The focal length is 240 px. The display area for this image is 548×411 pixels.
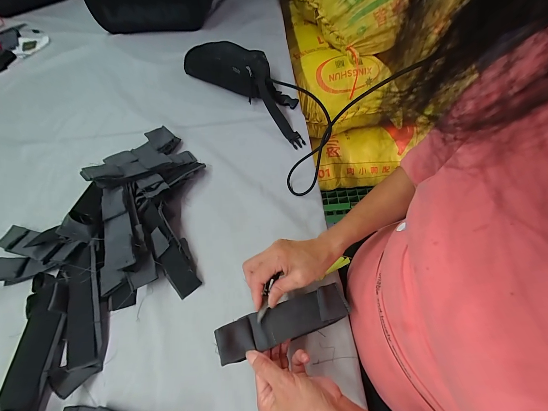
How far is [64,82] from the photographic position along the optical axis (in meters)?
0.661

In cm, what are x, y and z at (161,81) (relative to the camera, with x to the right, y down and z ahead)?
(-33.3, -37.0, 70.1)

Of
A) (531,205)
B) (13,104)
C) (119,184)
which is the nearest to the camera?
(531,205)

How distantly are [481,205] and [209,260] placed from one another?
39.3 cm

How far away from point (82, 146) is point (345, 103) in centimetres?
80.1

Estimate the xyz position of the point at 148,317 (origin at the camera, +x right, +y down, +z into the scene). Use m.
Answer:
(-0.207, 0.185, 0.388)

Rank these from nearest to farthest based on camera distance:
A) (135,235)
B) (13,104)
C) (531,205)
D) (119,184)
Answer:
(531,205) → (135,235) → (119,184) → (13,104)

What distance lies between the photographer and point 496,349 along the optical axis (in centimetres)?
17.4

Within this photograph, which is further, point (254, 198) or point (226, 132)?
point (226, 132)

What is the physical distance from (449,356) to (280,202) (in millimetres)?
341

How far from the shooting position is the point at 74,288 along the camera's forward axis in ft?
1.286

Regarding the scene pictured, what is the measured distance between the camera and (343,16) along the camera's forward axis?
728 millimetres

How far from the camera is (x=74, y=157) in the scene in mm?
589

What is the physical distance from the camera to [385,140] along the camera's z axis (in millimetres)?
950

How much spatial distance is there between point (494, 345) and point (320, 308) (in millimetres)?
176

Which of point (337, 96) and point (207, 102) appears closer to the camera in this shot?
point (207, 102)

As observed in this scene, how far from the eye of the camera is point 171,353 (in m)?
0.362

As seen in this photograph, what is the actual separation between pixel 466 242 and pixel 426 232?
0.036 m

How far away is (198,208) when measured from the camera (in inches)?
18.93

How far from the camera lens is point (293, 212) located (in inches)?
18.58

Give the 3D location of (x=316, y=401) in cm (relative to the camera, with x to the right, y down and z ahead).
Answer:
(4.2, 19.4, 23.4)

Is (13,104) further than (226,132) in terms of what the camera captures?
Yes

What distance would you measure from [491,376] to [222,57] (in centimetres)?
76.2
